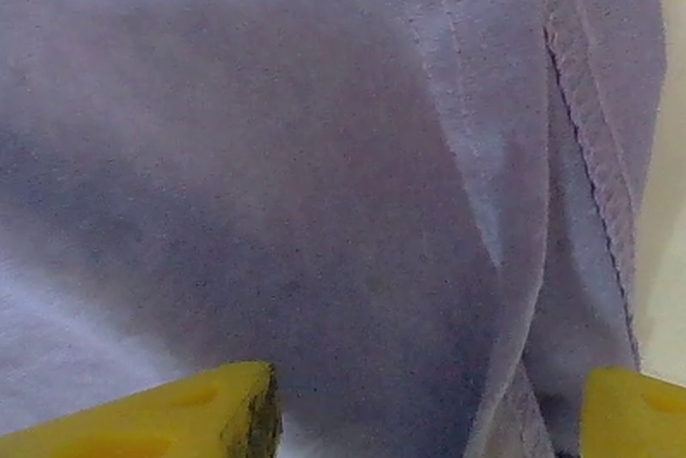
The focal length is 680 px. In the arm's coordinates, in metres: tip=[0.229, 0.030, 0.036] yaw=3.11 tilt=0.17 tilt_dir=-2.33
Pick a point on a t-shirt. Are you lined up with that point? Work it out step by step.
T-shirt: pixel (219, 88)
Spot straight below the gripper: (417, 311)
Gap right in the image ~ -0.030 m
Gap up in the image ~ 0.038 m
Image right, in the arm's axes = (cos(yaw), sin(yaw)) = (cos(3.11), sin(3.11)) = (-1.000, 0.032)
Image up, in the arm's axes = (-sin(yaw), cos(yaw)) = (-0.032, -1.000)
Move = gap right * image right + gap up * image up = -0.030 * (-1.000, 0.032) + 0.038 * (-0.032, -1.000) = (0.029, -0.039) m
New position = tip + move = (0.229, 0.030) + (0.029, -0.039) = (0.258, -0.009) m
Distance to move = sqrt(0.029**2 + (-0.039)**2) = 0.049 m
Lined up (within 0.02 m)? 0.049 >= 0.02, so no
